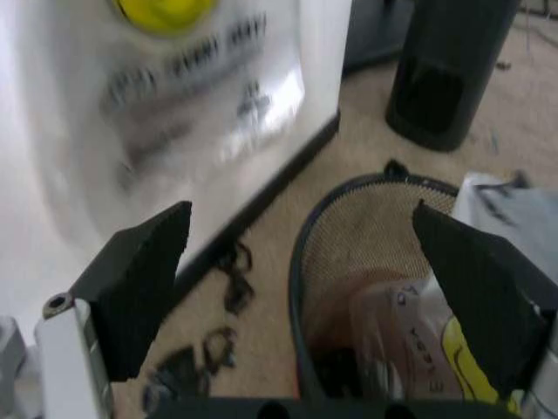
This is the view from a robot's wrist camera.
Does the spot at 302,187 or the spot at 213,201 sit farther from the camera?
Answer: Probably the spot at 302,187.
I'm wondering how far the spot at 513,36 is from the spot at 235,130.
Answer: About 156.0 centimeters, straight-line.
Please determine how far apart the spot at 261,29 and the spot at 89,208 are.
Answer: They're about 24.9 centimeters apart.
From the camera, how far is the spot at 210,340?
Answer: It's about 47.5 centimeters away.
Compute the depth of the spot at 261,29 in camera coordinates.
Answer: Somewhere near 35.5 centimeters.
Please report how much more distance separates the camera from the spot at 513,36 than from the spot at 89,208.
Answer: About 103.3 centimeters further away.
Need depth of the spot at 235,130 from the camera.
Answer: I'd say 39.2 centimeters.
